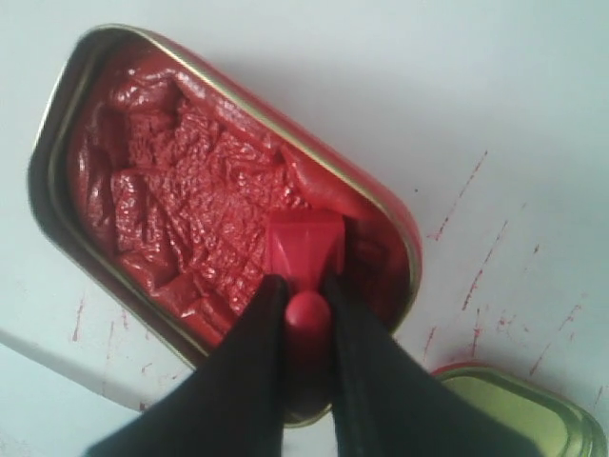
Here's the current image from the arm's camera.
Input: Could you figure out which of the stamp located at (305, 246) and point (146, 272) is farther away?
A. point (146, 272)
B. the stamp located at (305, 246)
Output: A.
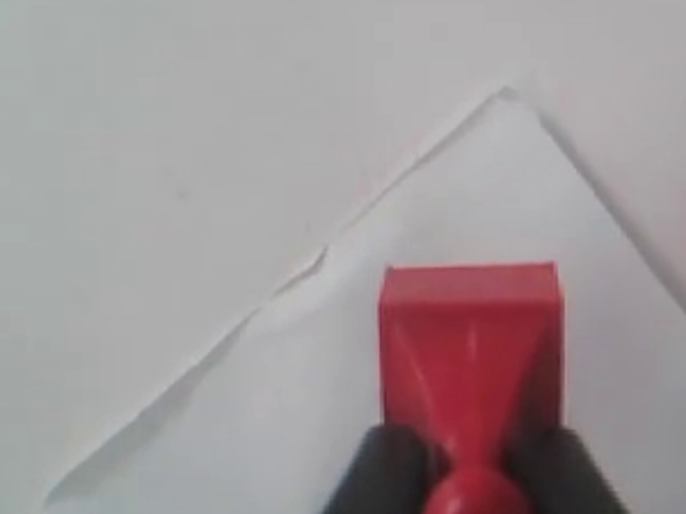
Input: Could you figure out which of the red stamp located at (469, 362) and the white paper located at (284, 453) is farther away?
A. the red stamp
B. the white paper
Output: B.
